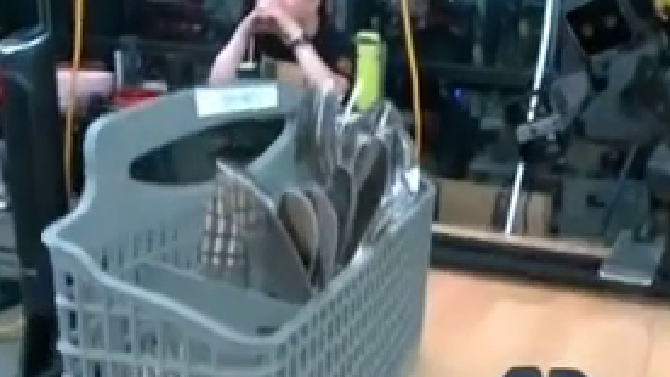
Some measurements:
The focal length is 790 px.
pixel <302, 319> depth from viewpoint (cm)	32
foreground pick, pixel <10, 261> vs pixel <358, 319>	pixel <358, 319>
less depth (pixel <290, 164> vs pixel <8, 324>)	pixel <290, 164>
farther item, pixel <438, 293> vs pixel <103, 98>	pixel <103, 98>
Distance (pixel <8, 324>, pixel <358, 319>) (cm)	283
